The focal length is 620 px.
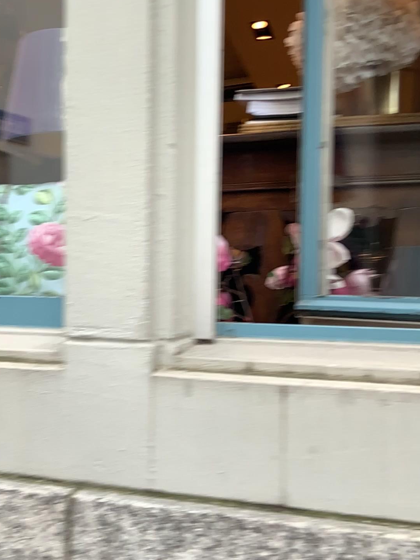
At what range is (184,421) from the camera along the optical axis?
28.3 inches

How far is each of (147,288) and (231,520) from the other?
0.29 metres

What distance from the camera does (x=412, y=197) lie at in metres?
1.43

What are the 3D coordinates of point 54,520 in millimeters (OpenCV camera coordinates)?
(-187, 289, 738)

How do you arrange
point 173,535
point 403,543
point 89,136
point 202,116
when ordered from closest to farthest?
point 403,543 < point 173,535 < point 89,136 < point 202,116

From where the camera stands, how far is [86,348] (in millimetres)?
759

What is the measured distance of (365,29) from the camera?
54.1 inches

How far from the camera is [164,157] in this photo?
0.78m

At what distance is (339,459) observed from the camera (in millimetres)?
670

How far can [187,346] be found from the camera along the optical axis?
0.80 m

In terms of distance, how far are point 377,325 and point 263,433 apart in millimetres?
499

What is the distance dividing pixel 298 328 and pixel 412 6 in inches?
37.0

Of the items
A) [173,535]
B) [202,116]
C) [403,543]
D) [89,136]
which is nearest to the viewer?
[403,543]

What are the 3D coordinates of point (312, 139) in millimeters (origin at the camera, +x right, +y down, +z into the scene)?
(217, -296, 1316)

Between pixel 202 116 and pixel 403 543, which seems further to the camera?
pixel 202 116

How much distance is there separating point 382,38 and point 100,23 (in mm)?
842

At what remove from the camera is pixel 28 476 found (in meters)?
0.77

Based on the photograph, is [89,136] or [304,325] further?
[304,325]

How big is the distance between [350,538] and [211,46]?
2.02 ft

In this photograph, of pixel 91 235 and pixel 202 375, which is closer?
pixel 202 375

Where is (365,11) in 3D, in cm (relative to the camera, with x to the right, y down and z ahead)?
(34, -59, 137)

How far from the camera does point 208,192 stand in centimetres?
80

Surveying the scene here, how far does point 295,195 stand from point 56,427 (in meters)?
0.87
